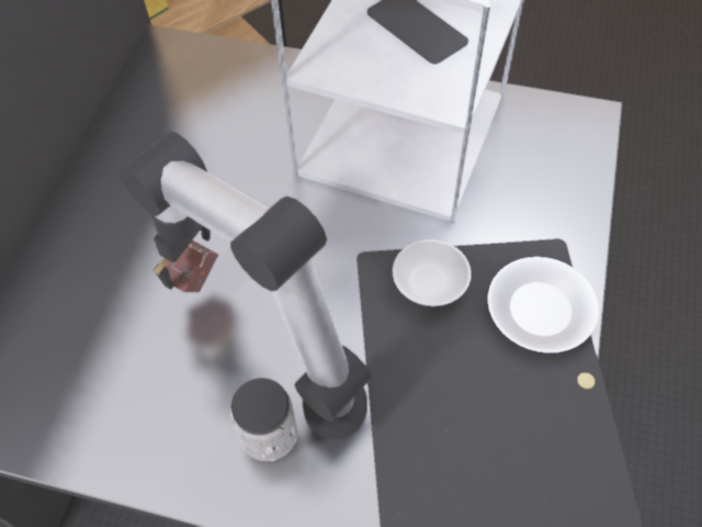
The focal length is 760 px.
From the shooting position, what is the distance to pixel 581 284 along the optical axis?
3.837 ft

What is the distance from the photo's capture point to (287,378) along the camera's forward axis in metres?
1.115

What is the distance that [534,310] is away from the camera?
1.163m

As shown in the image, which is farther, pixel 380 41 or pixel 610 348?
pixel 610 348

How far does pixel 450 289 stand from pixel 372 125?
13.98 inches

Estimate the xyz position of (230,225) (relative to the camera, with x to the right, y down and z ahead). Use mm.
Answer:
(-128, -40, 810)

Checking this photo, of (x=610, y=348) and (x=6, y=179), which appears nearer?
(x=6, y=179)

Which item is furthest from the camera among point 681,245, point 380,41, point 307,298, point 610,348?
point 681,245

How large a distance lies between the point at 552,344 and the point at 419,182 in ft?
1.163

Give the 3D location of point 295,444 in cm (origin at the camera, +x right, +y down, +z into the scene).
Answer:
(-7.7, 25.1, 106.1)

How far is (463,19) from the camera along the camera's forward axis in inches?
46.98

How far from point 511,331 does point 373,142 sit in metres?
0.425

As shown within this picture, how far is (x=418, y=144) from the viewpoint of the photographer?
1.335m

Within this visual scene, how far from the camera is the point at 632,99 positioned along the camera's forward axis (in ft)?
7.301

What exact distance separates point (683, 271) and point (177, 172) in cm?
147.0

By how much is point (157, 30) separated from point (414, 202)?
665 mm

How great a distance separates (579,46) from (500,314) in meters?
1.491

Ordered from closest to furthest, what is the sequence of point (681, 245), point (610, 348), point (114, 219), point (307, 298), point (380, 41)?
point (307, 298) → point (380, 41) → point (114, 219) → point (610, 348) → point (681, 245)

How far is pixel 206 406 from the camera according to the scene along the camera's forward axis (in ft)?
3.586

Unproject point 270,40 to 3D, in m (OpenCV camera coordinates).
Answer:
(-0.253, -0.700, 2.390)

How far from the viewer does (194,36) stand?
59.57 inches

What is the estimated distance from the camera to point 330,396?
0.965 m

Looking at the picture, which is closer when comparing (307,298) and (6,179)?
(307,298)
